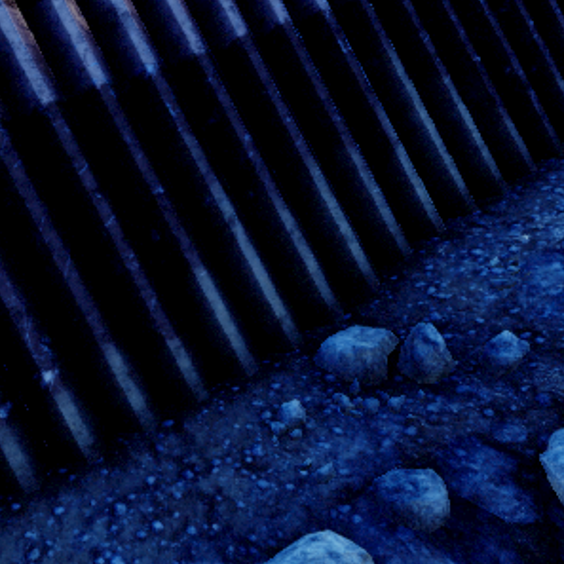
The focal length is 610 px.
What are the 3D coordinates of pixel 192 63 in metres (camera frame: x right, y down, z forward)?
(-0.84, -1.95, 5.65)

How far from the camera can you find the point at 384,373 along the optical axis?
15.4ft

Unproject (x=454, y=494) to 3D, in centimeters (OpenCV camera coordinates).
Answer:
(101, 128, 371)

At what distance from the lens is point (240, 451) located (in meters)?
4.28

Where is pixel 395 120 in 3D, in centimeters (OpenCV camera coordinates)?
(111, -161, 666)

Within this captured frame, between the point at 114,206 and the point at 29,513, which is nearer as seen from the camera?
the point at 29,513

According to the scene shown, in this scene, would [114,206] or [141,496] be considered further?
[114,206]

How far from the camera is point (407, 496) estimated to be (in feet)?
11.7

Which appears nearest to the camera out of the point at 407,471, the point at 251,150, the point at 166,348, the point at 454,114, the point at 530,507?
the point at 530,507

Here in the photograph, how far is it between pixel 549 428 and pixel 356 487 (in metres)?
1.23

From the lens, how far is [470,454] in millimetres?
3938

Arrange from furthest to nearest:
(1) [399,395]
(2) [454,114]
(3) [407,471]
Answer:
1. (2) [454,114]
2. (1) [399,395]
3. (3) [407,471]

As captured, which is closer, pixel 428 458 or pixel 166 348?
pixel 428 458

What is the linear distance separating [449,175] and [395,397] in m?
2.98

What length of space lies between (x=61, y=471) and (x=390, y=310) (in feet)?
10.1

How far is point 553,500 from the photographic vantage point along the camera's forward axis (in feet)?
11.7

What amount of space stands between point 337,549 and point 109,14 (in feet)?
15.7

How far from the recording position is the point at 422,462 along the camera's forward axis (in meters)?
3.96

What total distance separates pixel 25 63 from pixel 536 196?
4.95 metres

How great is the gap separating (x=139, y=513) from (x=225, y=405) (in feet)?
3.83

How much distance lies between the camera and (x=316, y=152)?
20.1ft

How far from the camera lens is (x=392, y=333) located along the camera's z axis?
504 cm

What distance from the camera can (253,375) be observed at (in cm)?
509
